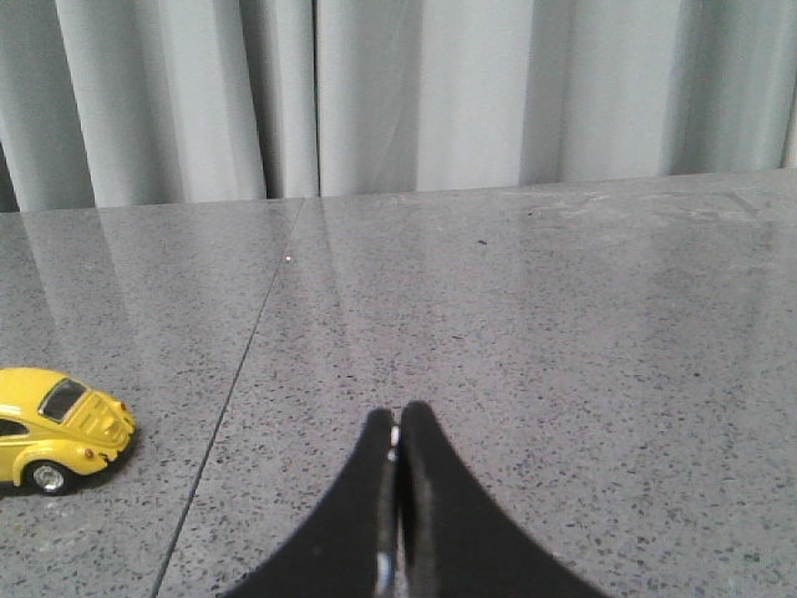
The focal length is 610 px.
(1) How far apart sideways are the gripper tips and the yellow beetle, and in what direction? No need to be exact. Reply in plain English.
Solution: For the fingers to line up with the yellow beetle, the hand should shift 14 centimetres left.
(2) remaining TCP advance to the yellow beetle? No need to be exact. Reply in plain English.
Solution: Measured along the approach axis, the fingertips are short of the yellow beetle by 11 centimetres.
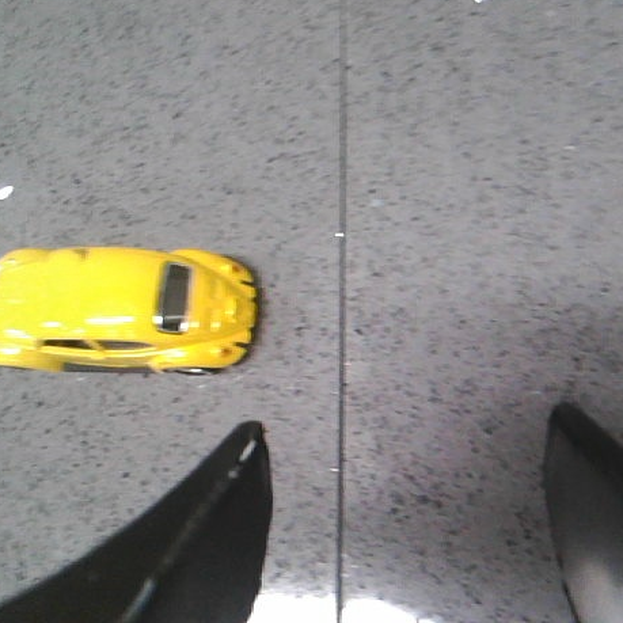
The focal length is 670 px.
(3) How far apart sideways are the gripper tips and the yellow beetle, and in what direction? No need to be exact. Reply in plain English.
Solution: For the fingers to line up with the yellow beetle, the hand should shift 12 centimetres left.
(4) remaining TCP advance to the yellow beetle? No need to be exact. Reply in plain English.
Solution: Measured along the approach axis, the fingertips are short of the yellow beetle by 12 centimetres.
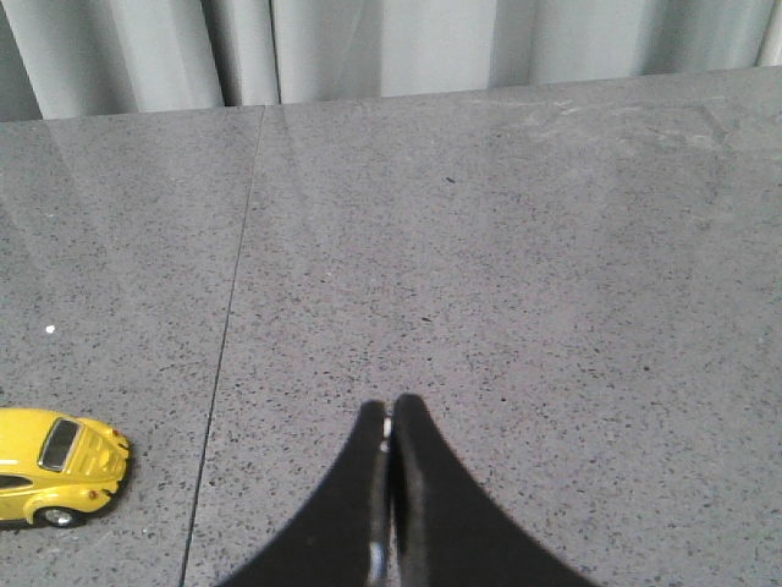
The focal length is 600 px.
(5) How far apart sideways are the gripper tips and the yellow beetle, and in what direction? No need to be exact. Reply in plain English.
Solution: For the fingers to line up with the yellow beetle, the hand should shift 14 centimetres left.
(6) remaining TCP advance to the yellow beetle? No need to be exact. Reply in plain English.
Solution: Measured along the approach axis, the fingertips are short of the yellow beetle by 12 centimetres.
